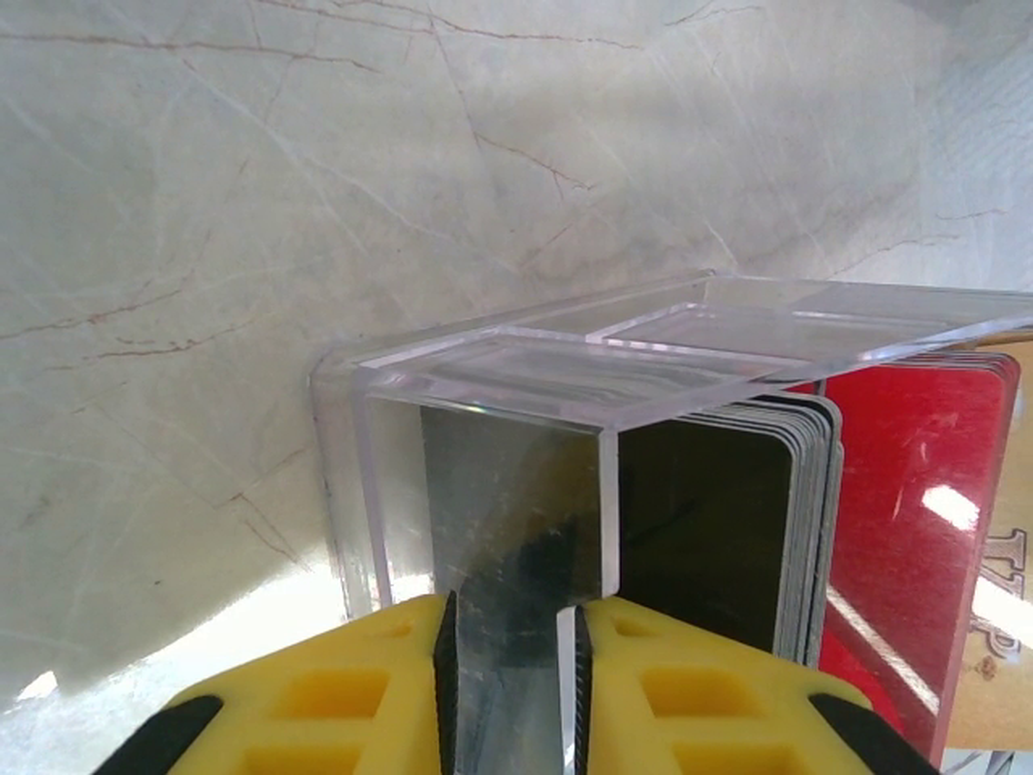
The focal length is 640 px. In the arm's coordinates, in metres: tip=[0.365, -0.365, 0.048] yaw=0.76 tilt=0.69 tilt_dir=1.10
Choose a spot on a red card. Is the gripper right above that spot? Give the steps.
Red card: at (912, 533)
Where the gripper would land: (512, 629)
Offset right in the image ≈ 0.056 m
Offset up in the image ≈ 0.011 m
Image right, in the arm's axes = (cos(yaw), sin(yaw)) = (cos(0.76), sin(0.76)) = (0.725, 0.689)
Image up, in the arm's axes = (-sin(yaw), cos(yaw)) = (-0.689, 0.725)
Move = offset right × image right + offset up × image up = 0.056 × (0.725, 0.689) + 0.011 × (-0.689, 0.725) = (0.033, 0.047) m
Goal = tip + move = (0.365, -0.365) + (0.033, 0.047) = (0.398, -0.318) m
Distance to move = √(0.033² + 0.047²) = 0.057 m
Lined up (within 0.02 m)? 0.057 ≥ 0.02, so no
